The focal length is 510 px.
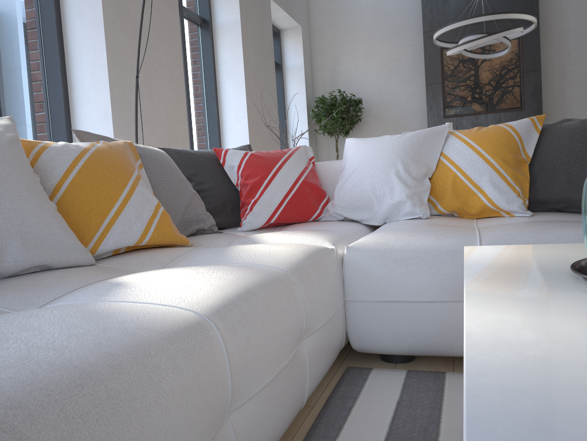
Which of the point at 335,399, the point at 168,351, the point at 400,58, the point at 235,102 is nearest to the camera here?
the point at 168,351

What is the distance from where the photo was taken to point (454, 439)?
1.14 metres

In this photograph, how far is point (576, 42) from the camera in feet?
22.7

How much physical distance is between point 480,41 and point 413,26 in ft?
9.36

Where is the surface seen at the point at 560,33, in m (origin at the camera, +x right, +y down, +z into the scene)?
(3.65, -2.56, 6.96)

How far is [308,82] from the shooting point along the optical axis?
7.85 m

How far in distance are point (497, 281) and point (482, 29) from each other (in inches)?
282

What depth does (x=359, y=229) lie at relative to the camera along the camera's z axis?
2.12 metres

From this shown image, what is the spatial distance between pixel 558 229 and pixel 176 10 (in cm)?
373

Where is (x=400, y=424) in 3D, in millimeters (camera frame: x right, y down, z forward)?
(259, 494, 1233)

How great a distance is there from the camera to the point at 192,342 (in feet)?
2.49

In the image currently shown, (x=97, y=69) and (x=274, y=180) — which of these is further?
(x=97, y=69)

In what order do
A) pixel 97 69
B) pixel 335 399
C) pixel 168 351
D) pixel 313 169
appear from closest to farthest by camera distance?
pixel 168 351
pixel 335 399
pixel 313 169
pixel 97 69

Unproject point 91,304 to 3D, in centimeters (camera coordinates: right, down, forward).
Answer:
(-35, 14, 88)

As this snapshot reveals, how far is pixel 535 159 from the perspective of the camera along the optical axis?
206 cm

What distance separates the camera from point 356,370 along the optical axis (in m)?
1.62

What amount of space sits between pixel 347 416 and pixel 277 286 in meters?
0.43

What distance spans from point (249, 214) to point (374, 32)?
636 cm

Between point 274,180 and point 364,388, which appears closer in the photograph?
point 364,388

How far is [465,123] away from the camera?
23.4ft

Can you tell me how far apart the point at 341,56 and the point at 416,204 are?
6365 millimetres

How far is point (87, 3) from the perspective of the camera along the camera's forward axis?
11.2 ft

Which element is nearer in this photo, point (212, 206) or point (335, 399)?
point (335, 399)
